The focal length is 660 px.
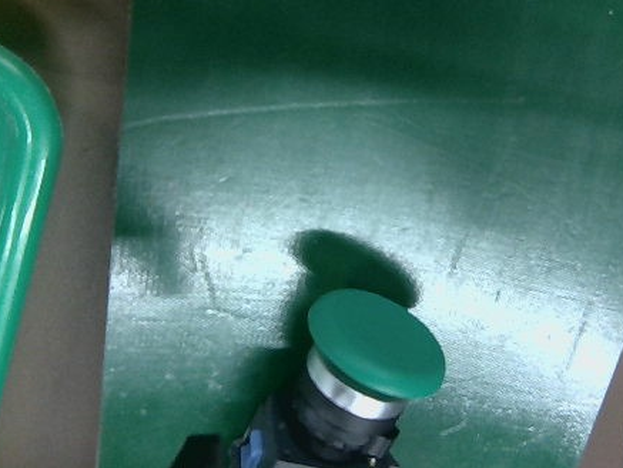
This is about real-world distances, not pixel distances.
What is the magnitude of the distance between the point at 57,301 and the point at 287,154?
0.431 ft

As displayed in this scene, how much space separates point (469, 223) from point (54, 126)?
12.6 cm

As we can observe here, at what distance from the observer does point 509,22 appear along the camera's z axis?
0.517ft

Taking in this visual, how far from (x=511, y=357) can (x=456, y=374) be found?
17mm

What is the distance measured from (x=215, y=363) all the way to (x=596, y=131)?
0.122m

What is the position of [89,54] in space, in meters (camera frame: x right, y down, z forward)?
(-0.072, -0.058, 0.221)

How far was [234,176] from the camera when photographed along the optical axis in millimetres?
169

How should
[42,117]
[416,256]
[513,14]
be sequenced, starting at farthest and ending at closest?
[42,117], [416,256], [513,14]

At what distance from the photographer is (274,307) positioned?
0.185 metres

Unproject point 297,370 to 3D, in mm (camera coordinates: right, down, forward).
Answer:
(-4, 39, 193)

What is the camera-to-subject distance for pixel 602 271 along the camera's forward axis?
18.5cm

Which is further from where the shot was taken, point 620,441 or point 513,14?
point 620,441

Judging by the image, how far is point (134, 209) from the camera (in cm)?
17.2

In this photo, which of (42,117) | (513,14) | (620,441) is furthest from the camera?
(620,441)

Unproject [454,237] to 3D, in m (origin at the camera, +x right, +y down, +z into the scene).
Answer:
(0.039, 0.001, 0.179)

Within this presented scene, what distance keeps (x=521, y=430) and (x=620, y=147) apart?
0.093 metres

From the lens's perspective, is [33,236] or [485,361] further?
[33,236]

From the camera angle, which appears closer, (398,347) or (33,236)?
(398,347)

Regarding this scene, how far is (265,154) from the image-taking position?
6.60 inches

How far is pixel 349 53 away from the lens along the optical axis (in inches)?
6.26

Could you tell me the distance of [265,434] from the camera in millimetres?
174

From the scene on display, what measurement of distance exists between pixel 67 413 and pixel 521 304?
0.610ft

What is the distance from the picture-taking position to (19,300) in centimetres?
22.7
